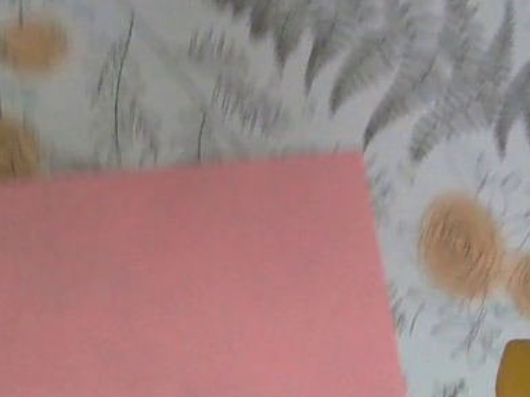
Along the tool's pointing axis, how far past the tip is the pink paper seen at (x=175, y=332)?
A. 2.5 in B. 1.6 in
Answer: A.
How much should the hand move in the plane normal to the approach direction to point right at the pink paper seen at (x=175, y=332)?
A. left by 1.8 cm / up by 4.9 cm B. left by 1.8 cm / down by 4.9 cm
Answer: B.
